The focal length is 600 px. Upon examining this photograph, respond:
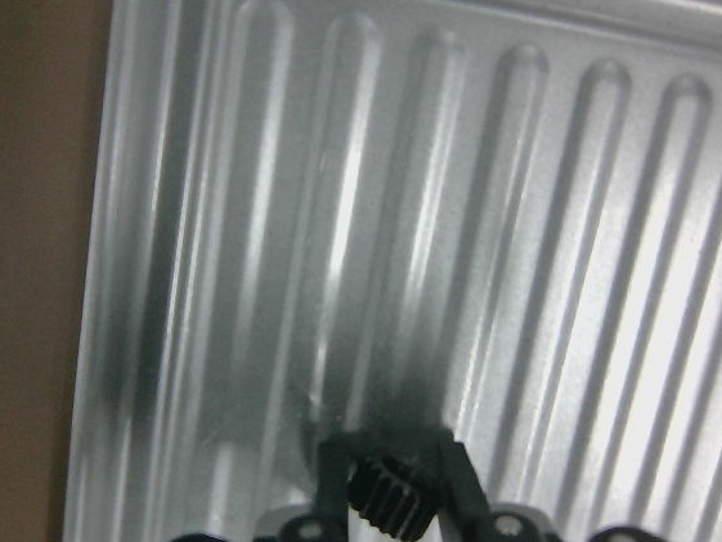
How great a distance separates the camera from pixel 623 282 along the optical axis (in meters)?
0.15

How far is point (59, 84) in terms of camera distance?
0.14 meters

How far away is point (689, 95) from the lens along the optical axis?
0.14 metres

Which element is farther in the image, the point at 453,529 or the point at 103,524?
the point at 103,524

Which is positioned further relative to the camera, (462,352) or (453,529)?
(462,352)

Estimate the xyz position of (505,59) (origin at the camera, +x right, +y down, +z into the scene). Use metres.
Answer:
(0.034, -0.049, 0.140)

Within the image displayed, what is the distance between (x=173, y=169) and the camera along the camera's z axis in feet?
0.46

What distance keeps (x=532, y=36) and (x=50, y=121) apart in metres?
0.11

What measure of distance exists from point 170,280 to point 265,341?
28mm

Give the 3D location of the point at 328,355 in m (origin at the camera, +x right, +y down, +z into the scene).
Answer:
(-0.008, 0.021, 0.150)

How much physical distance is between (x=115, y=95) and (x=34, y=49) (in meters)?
0.02

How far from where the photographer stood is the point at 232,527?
15.7 cm

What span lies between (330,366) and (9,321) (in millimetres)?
79

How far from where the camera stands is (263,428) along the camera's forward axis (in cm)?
15.3

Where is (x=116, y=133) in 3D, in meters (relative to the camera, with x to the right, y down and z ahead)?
(-0.055, -0.031, 0.132)

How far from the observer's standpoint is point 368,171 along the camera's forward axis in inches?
5.61

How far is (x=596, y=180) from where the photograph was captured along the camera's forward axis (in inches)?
5.76

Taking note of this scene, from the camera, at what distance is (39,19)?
13.2cm

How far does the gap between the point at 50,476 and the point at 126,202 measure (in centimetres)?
7.5

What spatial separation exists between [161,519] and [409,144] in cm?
11.5
